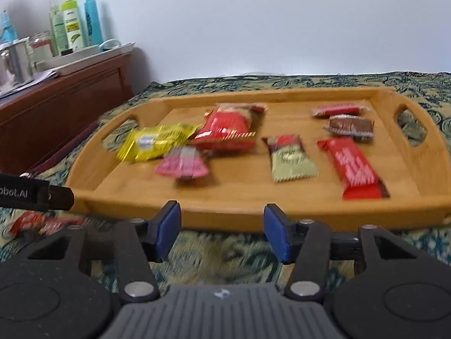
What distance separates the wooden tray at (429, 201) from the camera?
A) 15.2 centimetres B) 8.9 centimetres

A

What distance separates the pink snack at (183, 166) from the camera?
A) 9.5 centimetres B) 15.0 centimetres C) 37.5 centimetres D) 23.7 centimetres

D

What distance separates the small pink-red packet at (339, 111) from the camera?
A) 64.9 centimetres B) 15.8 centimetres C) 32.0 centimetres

C

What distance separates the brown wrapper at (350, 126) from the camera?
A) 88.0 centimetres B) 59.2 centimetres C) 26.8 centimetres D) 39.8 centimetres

C

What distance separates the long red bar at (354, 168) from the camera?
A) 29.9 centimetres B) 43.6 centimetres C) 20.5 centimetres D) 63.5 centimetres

C

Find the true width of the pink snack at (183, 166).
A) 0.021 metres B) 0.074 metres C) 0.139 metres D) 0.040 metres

D

